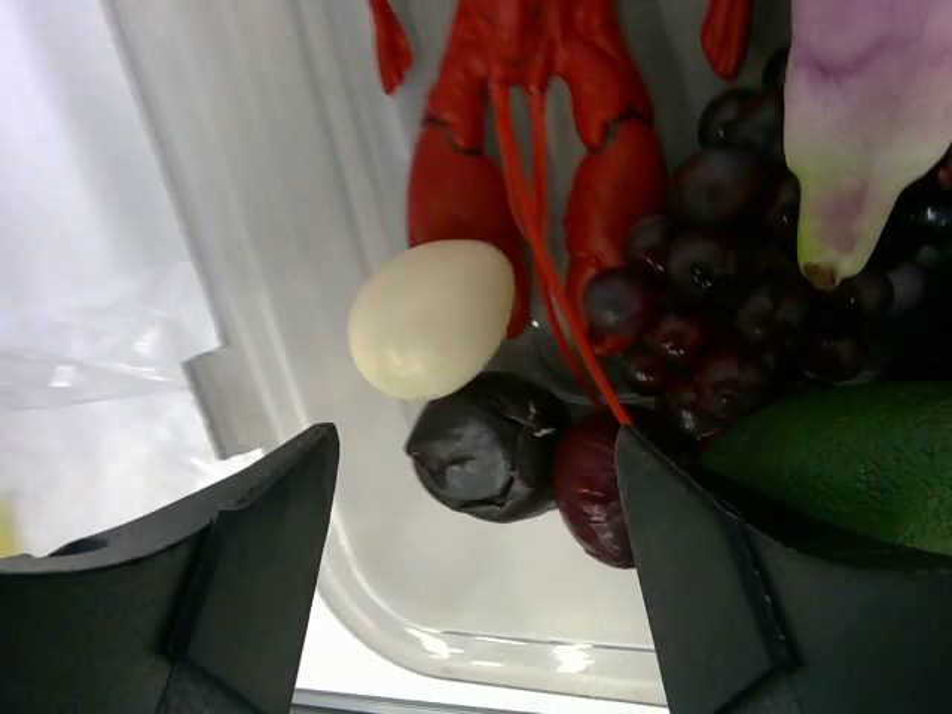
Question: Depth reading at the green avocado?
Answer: I'd estimate 11.5 centimetres.

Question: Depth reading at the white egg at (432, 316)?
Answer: I'd estimate 18.0 centimetres.

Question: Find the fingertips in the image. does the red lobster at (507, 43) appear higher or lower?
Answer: The red lobster at (507, 43) is higher in the image.

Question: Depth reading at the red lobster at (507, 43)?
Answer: I'd estimate 16.4 centimetres.

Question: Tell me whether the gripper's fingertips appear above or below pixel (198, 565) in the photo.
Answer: In the photo, the gripper's fingertips are above pixel (198, 565).

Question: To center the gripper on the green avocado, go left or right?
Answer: The answer is right.

